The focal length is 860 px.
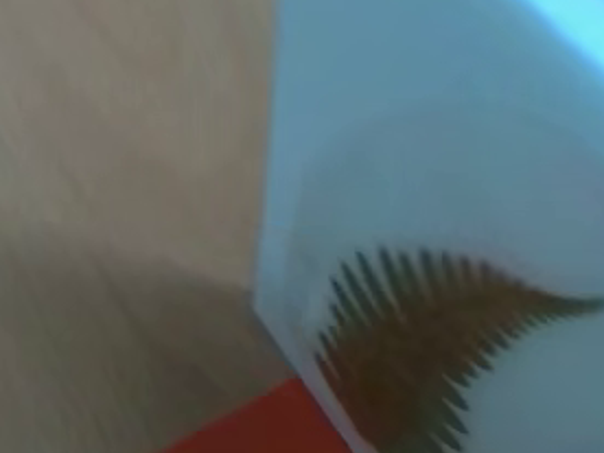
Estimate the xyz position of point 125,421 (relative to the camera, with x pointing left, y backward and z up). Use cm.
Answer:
(3.1, -15.2, -3.4)

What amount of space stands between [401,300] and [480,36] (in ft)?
0.139

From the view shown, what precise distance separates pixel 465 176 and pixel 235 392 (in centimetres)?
9.2

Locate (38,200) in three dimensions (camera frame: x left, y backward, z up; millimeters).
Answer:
(51, -168, 5)

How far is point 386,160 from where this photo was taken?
0.083 meters

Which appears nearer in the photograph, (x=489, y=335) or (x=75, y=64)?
(x=489, y=335)

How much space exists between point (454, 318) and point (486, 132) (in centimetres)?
2.8

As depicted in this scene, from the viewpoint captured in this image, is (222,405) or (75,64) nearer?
(222,405)

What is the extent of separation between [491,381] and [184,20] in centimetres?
12.3

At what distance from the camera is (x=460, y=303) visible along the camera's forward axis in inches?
3.42

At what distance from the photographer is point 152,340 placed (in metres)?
0.158

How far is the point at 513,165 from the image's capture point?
67mm

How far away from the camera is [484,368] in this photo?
3.54 inches

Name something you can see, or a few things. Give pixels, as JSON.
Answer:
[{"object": "leaf card", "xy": [521, 208]}]

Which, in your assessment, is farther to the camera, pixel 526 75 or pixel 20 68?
pixel 20 68

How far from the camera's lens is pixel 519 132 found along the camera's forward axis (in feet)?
0.211

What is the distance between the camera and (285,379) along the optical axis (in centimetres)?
15.6

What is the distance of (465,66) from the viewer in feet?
0.215
